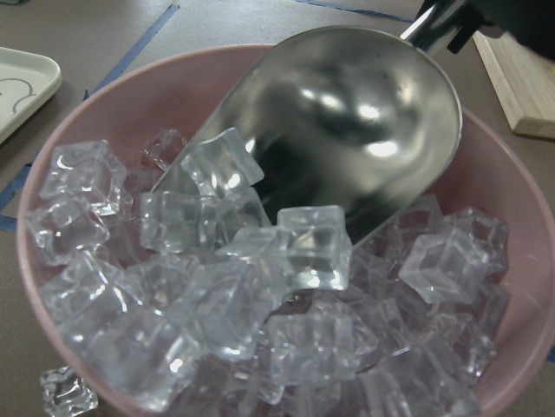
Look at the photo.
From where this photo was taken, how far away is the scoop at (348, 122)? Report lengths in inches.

7.0 inches

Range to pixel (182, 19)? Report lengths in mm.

436 millimetres

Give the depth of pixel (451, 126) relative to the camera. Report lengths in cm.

18.3 centimetres

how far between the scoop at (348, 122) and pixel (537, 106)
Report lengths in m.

0.274 metres

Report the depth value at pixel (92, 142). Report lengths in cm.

16.8 centimetres

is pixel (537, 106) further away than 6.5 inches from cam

Yes

